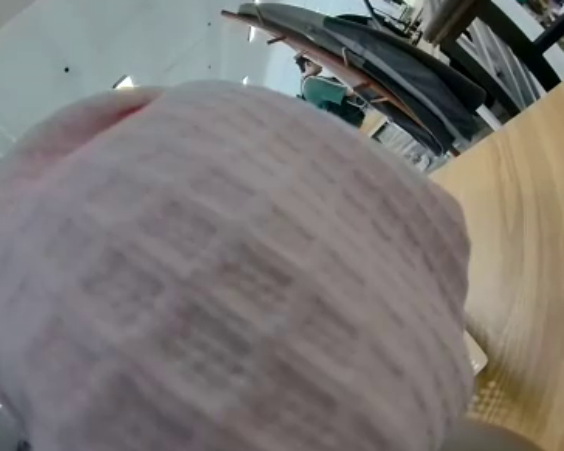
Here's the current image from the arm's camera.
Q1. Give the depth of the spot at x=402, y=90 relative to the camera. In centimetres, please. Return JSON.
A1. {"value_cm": 91.6}

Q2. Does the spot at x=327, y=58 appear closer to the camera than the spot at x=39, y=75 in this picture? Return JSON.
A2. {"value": true}

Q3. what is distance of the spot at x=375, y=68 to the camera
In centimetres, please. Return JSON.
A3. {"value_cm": 90.2}

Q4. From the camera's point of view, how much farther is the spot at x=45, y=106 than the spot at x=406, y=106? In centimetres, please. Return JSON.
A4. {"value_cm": 55.7}

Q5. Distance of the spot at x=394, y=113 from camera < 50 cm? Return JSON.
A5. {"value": false}

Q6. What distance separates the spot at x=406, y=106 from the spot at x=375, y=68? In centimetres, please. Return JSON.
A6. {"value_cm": 19.0}

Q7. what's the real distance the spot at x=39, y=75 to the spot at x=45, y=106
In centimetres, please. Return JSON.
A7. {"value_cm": 32.5}

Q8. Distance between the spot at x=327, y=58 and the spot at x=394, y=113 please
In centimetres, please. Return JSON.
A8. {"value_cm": 36.3}

